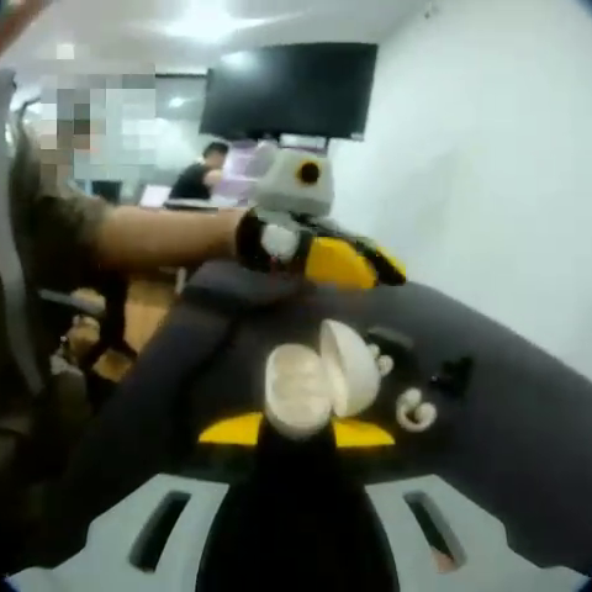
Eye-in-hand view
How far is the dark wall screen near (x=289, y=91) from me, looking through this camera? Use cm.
Its depth is about 63.1 cm.
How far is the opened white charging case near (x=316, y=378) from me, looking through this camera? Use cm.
Its depth is about 11.9 cm.
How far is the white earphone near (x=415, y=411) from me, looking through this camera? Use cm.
Its depth is about 14.5 cm.
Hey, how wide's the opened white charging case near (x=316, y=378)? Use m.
Somewhere near 0.051 m.
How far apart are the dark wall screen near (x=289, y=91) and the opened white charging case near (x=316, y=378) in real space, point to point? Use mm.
Close to 852 mm.
